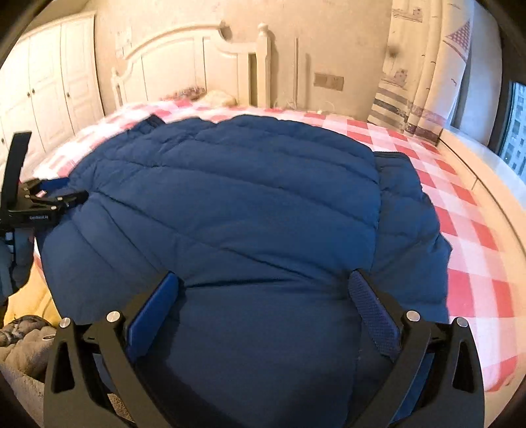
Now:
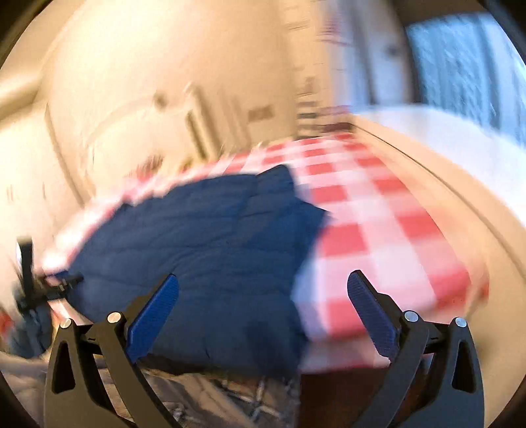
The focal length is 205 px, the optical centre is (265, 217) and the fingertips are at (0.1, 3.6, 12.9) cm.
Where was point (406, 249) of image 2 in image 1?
[496, 323]
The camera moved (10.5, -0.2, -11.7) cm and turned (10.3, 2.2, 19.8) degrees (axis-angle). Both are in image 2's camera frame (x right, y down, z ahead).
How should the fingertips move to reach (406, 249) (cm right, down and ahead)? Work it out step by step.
Match in image 1: (496, 323)
Lens distortion: too large to triangulate
Estimated depth ≈ 18.7 cm
Right of the camera ≈ 15.9 cm
Down from the camera ≈ 3.6 cm
From the fingertips = (right, down, depth) - fingertips = (15.9, 3.6, 18.7) - (0.1, 3.6, 12.9) = (15.8, 0.0, 5.8) cm
Between the fingers? no
